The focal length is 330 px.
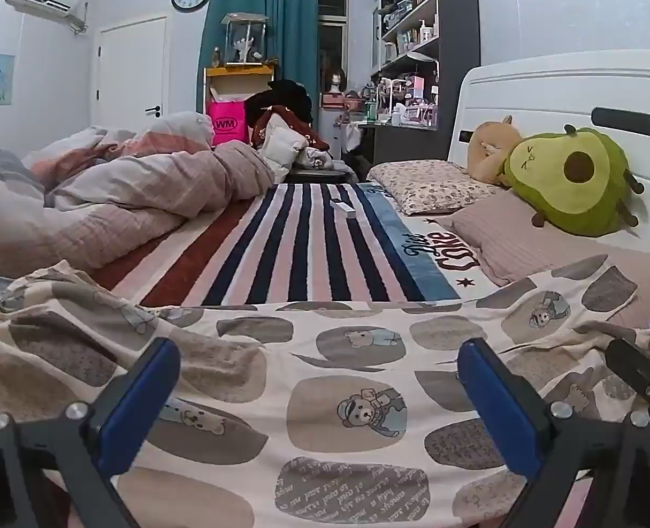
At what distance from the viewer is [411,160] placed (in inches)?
58.41

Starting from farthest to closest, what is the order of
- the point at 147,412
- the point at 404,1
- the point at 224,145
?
the point at 404,1
the point at 224,145
the point at 147,412

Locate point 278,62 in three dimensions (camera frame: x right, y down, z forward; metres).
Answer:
(-0.422, -1.831, 2.561)

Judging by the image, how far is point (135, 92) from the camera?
259.1 centimetres

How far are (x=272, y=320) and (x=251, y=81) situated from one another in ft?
9.099

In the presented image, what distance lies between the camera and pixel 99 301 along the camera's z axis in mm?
260

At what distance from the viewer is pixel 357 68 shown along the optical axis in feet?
9.000

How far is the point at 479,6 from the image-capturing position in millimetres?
1233

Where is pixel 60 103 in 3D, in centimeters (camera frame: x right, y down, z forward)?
(-250.4, -146.8, 205.1)

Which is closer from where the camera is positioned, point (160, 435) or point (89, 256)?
point (160, 435)

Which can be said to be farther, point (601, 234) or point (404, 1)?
point (404, 1)

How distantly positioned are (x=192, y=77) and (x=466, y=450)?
11.117 ft

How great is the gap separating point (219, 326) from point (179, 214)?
50.3 centimetres

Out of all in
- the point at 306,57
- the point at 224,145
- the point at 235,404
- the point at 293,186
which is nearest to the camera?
the point at 235,404

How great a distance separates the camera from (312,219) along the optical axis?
0.955 m

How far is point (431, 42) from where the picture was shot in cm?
141.7

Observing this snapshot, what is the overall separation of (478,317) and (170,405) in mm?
442

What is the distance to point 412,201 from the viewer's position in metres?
1.005

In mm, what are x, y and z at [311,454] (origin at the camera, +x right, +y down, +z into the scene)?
(-11, 172, 260)

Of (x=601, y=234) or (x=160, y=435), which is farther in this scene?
(x=601, y=234)

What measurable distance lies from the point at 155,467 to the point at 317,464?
5.65 inches

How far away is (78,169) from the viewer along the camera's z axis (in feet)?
2.008

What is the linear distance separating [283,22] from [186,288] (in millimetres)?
2937
